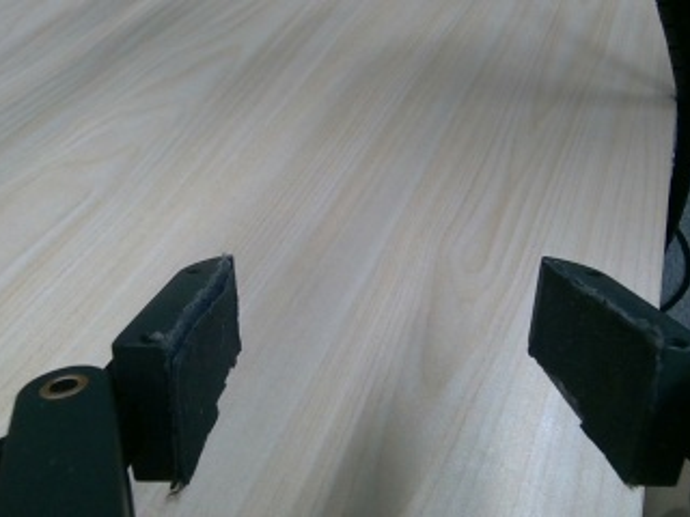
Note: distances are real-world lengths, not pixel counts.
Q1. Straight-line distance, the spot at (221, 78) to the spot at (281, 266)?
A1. 0.127 m.

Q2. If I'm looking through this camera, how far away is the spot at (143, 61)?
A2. 0.254 m.

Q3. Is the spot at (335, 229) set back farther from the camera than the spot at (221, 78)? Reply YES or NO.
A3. NO.

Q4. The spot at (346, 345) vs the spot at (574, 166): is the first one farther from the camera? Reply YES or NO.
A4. NO.

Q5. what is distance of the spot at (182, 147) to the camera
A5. 0.216 m.

